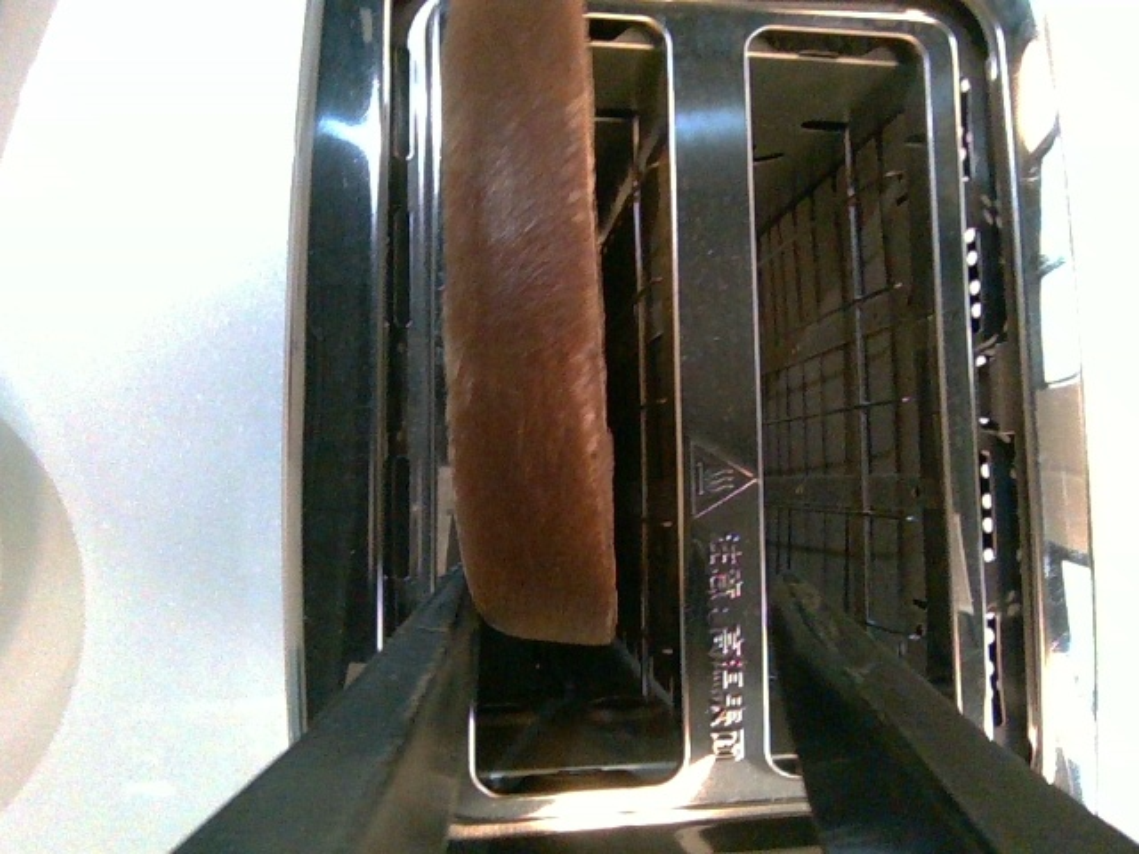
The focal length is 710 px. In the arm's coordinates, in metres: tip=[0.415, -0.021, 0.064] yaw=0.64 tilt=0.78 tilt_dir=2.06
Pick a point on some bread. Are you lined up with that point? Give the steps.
Bread: pixel (524, 321)
Spot straight below the gripper: (624, 593)
Offset right in the picture ≈ -0.017 m
Offset up in the picture ≈ 0.030 m
Picture right, in the arm's axes = (cos(yaw), sin(yaw)) = (cos(0.64), sin(0.64)) = (0.802, 0.597)
Picture up, in the arm's axes = (-sin(yaw), cos(yaw)) = (-0.597, 0.802)
Move = offset right × picture right + offset up × picture up = -0.017 × (0.802, 0.597) + 0.030 × (-0.597, 0.802) = (-0.032, 0.014) m
Target = tip + move = (0.415, -0.021) + (-0.032, 0.014) = (0.383, -0.007) m
Length of the move = √((-0.032)² + 0.014²) = 0.035 m
Lined up (within 0.02 m)? 0.035 ≥ 0.02, so no
